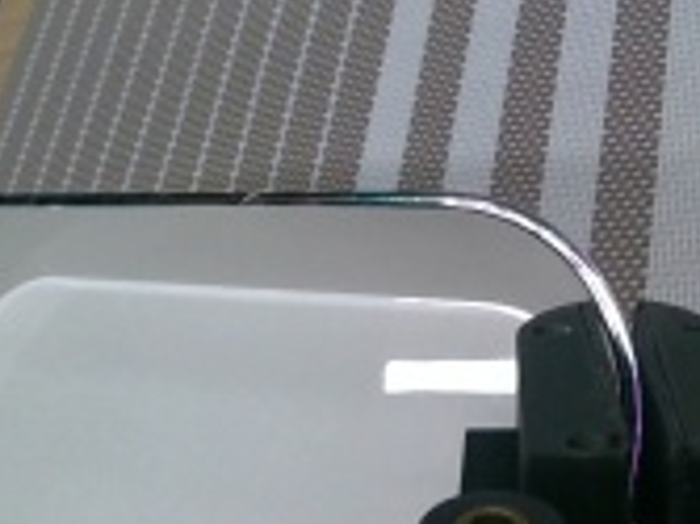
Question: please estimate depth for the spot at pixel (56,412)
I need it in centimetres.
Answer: From the lens, the spot at pixel (56,412) is about 17.8 centimetres away.

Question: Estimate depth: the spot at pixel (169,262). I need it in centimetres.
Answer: From the viewpoint of this photo, the spot at pixel (169,262) is 17.5 centimetres away.

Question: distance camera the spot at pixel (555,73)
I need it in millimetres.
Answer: Along the camera's viewing axis, the spot at pixel (555,73) is 178 millimetres out.

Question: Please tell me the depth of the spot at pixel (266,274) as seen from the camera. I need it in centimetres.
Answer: From the viewpoint of this photo, the spot at pixel (266,274) is 16.8 centimetres away.

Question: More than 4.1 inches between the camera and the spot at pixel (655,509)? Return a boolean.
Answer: false

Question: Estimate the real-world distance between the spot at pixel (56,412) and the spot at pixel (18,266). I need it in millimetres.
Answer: The direct distance between the spot at pixel (56,412) and the spot at pixel (18,266) works out to 30 millimetres.

